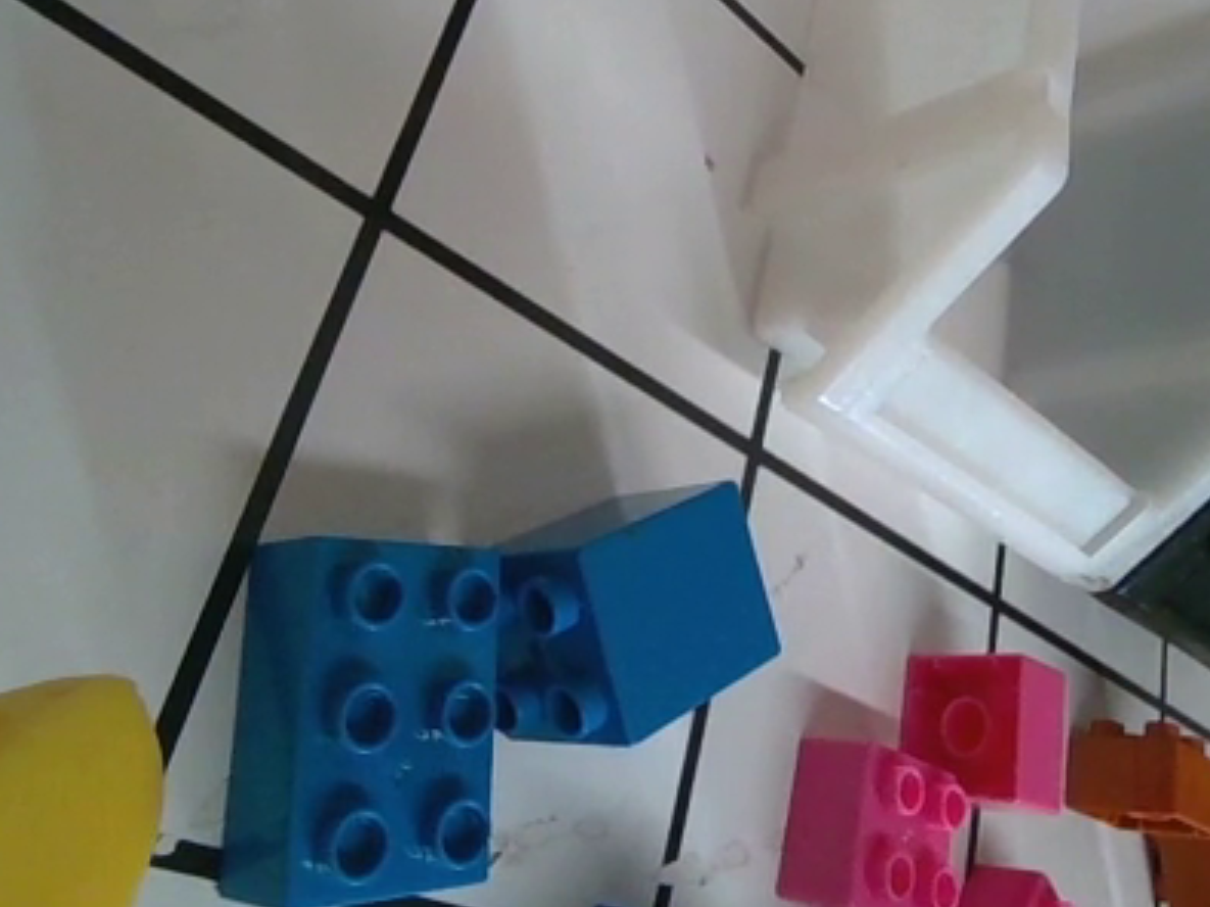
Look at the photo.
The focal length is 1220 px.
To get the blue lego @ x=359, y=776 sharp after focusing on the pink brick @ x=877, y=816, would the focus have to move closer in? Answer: yes
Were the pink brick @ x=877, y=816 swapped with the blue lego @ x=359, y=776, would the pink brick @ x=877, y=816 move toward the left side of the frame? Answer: yes
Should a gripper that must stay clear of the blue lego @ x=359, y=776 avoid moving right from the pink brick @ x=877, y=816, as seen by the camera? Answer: no
